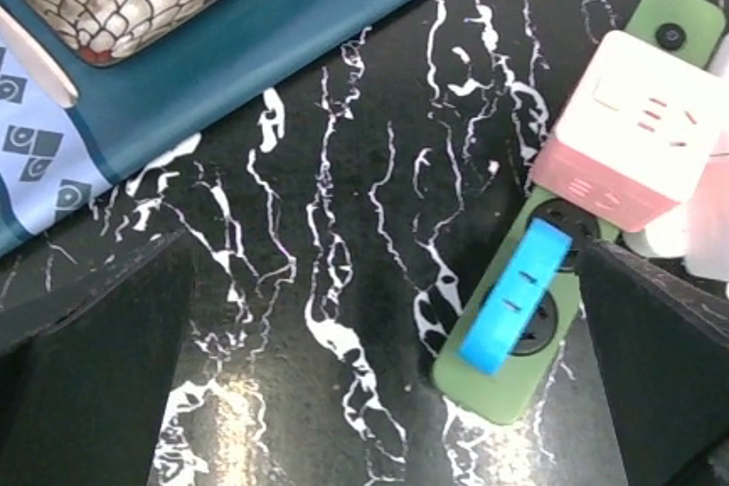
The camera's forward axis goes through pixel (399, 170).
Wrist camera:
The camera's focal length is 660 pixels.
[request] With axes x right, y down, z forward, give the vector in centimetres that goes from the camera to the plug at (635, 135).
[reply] 9.6, -1.5, 26.6
